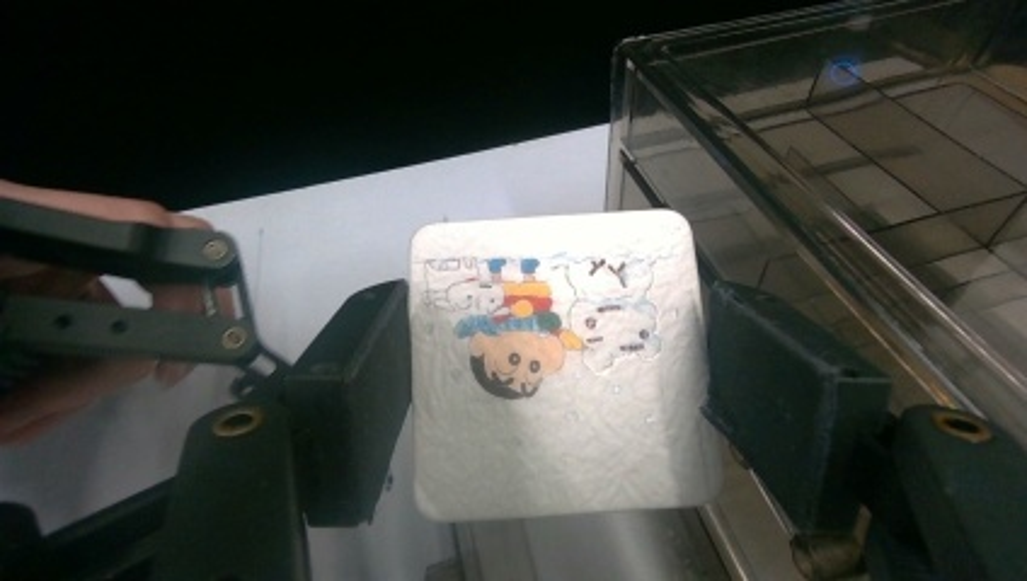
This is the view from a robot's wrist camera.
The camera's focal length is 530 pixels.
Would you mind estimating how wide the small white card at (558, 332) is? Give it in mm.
Something like 49 mm.
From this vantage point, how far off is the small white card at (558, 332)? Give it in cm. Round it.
Roughly 9 cm.
